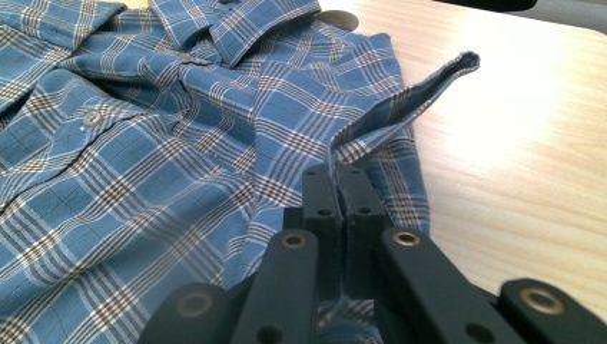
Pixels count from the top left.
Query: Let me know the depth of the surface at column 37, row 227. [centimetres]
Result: 16.4
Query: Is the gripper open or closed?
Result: The gripper is closed, pinching a piece of fabric.
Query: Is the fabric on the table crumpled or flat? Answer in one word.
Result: Crumpled
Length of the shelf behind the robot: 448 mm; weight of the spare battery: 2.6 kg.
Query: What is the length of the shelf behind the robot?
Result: It is 448 mm.
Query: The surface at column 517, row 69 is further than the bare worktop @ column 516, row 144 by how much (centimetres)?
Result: 4.5
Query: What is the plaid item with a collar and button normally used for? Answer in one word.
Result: Wearing
